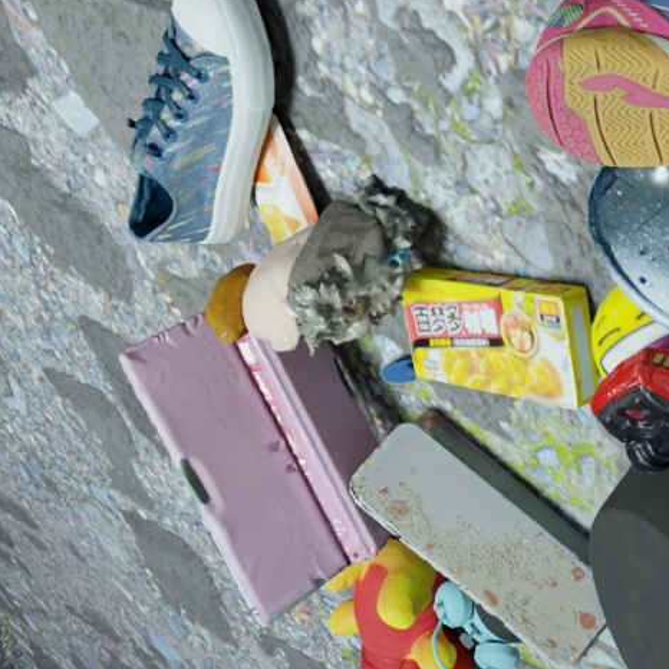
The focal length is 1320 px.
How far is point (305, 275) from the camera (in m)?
0.845
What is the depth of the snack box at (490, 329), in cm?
85.9
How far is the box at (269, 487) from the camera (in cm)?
99.0
